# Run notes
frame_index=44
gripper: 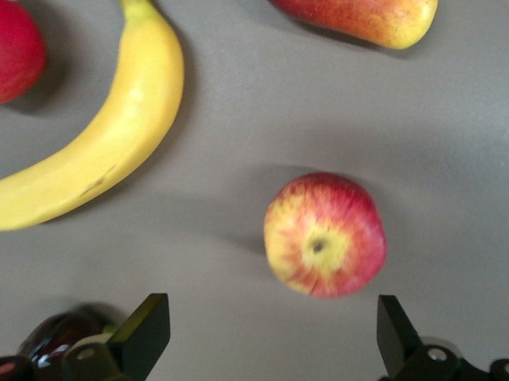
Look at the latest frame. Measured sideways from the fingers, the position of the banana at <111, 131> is 99 mm left.
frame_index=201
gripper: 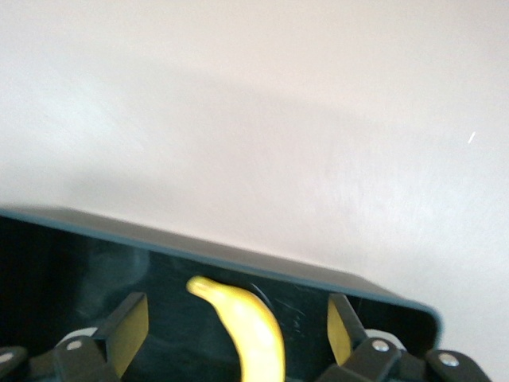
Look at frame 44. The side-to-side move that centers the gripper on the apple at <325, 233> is 27 mm right.
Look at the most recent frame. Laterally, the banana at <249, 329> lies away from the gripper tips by 4 mm right.
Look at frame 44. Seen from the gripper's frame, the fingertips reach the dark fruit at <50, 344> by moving 151 mm left, 52 mm down and 62 mm forward.
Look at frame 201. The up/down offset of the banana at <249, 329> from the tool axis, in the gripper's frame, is 58 mm down.
